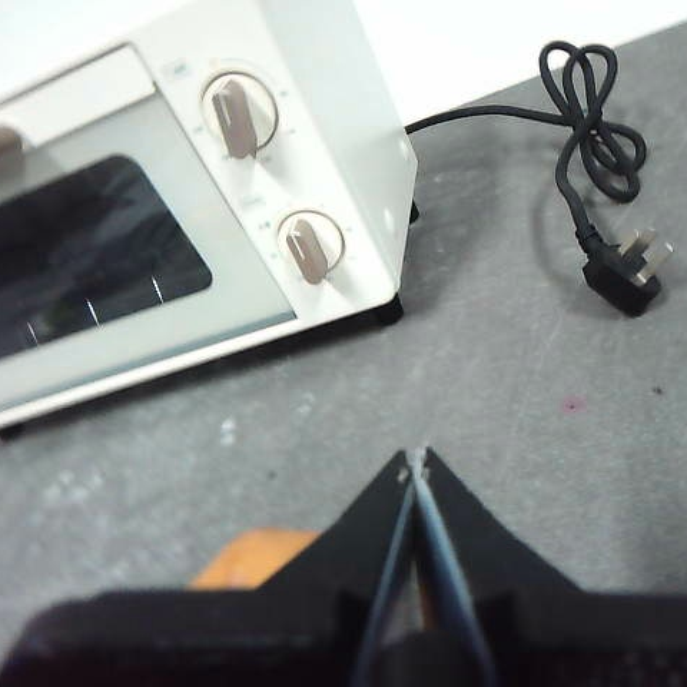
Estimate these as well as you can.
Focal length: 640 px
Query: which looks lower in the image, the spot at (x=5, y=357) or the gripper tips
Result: In the image, the gripper tips appear lower than the spot at (x=5, y=357).
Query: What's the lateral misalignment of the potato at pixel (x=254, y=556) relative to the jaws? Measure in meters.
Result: Close to 0.055 m to the left.
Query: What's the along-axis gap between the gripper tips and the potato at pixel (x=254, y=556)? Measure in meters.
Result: 0.066 m more.
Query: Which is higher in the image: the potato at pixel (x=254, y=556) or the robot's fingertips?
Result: In the image, the robot's fingertips appear higher than the potato at pixel (x=254, y=556).
